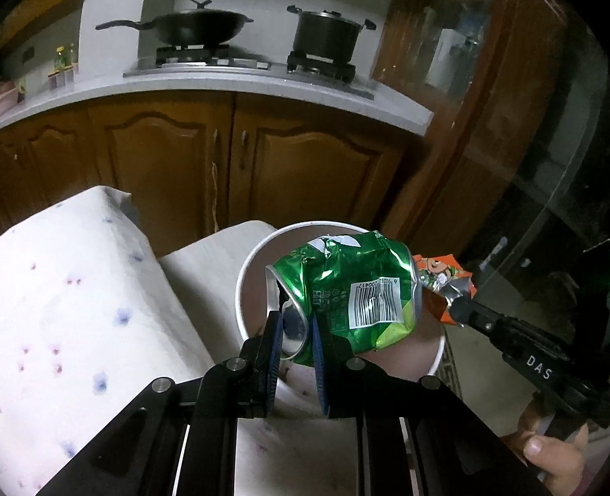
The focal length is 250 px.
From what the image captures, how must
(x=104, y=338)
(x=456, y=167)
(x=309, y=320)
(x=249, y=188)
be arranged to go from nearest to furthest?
1. (x=309, y=320)
2. (x=104, y=338)
3. (x=456, y=167)
4. (x=249, y=188)

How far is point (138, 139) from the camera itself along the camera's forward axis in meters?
0.501

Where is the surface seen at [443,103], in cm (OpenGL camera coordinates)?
(35.5, 36.6, -48.0)

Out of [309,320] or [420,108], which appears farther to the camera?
[420,108]

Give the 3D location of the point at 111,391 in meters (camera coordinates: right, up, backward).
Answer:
(-0.142, -0.105, -0.118)

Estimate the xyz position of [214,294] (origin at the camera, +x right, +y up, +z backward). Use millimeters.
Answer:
(-165, -84, -429)

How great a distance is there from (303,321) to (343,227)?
7.08 inches

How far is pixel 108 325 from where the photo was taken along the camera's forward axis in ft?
0.493

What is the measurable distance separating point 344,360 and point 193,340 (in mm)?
160

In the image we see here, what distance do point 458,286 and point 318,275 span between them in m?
0.126

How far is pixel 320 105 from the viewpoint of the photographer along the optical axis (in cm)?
50.2

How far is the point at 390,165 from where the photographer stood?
2.006ft

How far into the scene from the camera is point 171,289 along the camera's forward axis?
0.221 m

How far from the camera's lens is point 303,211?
0.718 m

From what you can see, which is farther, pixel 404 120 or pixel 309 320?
pixel 404 120

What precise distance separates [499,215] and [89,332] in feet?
3.913

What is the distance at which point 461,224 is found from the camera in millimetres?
598

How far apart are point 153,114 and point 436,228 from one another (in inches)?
31.27

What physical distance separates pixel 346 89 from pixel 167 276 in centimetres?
61.0

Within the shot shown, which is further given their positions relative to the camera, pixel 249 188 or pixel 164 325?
pixel 249 188

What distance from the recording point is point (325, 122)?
53.2 centimetres

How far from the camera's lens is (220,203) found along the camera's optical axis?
0.673 meters

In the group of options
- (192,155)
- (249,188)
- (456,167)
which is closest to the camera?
(456,167)
